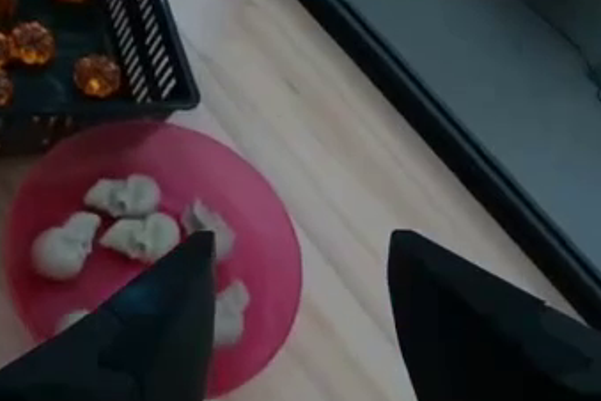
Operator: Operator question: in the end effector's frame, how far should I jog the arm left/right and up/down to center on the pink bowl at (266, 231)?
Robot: left: 0.1 centimetres / down: 6.8 centimetres
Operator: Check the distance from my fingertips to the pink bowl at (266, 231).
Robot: 15.3 centimetres
